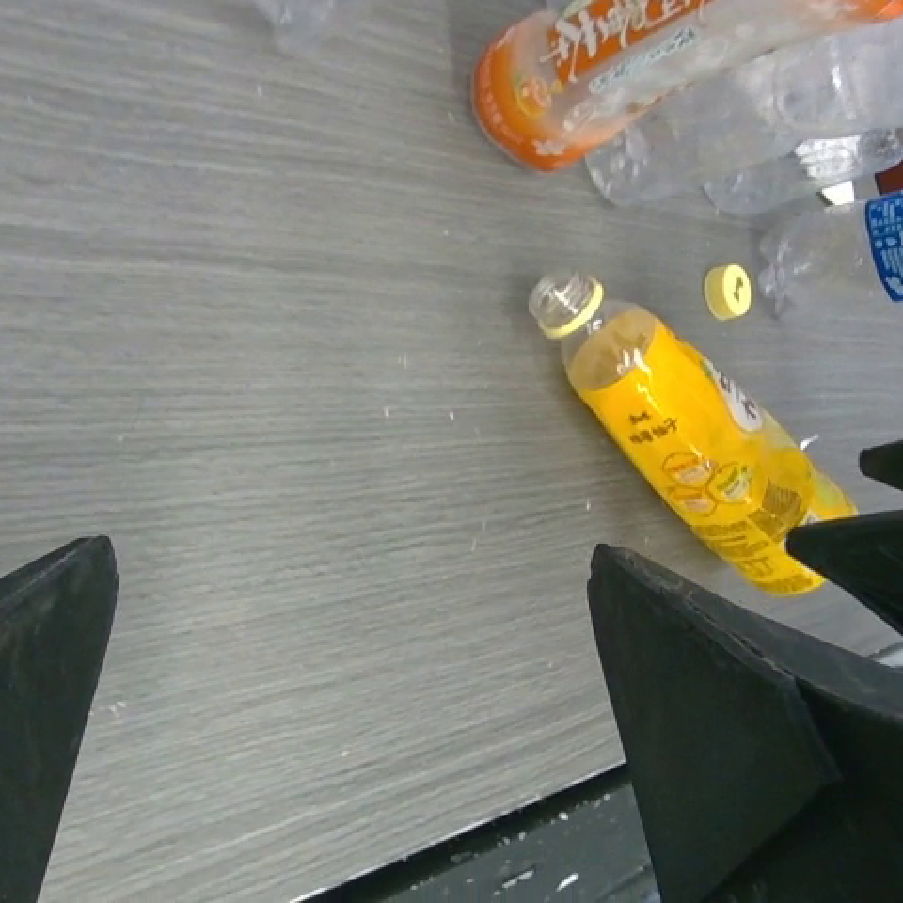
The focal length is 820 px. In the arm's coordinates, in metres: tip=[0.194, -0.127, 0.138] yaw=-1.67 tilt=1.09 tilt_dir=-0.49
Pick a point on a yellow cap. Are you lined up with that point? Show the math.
Yellow cap: pixel (725, 286)
Where the gripper would land if lowered straight down: (104, 542)
Error right in the picture ≈ 0.341 m
Error up in the picture ≈ 0.138 m
Picture right, in the arm's axes = (cos(yaw), sin(yaw)) = (cos(-1.67), sin(-1.67)) = (-0.099, -0.995)
Picture up, in the arm's axes = (-sin(yaw), cos(yaw)) = (0.995, -0.099)
Move = error right * picture right + error up * picture up = 0.341 * (-0.099, -0.995) + 0.138 * (0.995, -0.099) = (0.104, -0.353) m
Target = tip + move = (0.194, -0.127) + (0.104, -0.353) = (0.298, -0.480) m
Distance to move = sqrt(0.104^2 + (-0.353)^2) = 0.368 m
Lined up (within 0.02 m)? 0.368 >= 0.02, so no
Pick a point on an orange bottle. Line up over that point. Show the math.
Orange bottle: pixel (582, 64)
Where the gripper would land if lowered straight down: (104, 542)
Error right in the picture ≈ 0.154 m
Error up in the picture ≈ 0.178 m
Picture right, in the arm's axes = (cos(yaw), sin(yaw)) = (cos(-1.67), sin(-1.67)) = (-0.099, -0.995)
Picture up, in the arm's axes = (-sin(yaw), cos(yaw)) = (0.995, -0.099)
Move = error right * picture right + error up * picture up = 0.154 * (-0.099, -0.995) + 0.178 * (0.995, -0.099) = (0.162, -0.171) m
Target = tip + move = (0.194, -0.127) + (0.162, -0.171) = (0.356, -0.298) m
Distance to move = sqrt(0.162^2 + (-0.171)^2) = 0.236 m
Lined up before moving (within 0.02 m)? 0.236 >= 0.02, so no
